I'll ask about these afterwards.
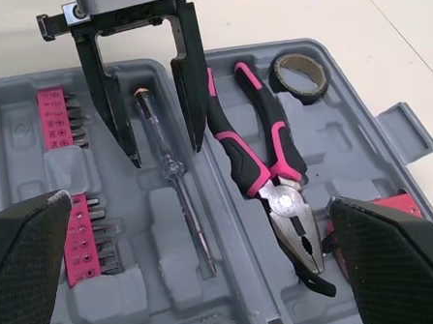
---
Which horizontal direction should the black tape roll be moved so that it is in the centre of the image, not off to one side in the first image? left
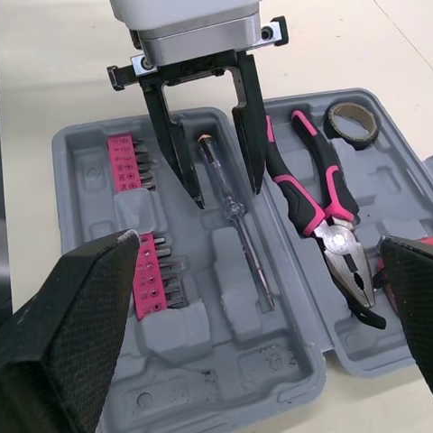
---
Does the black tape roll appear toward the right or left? right
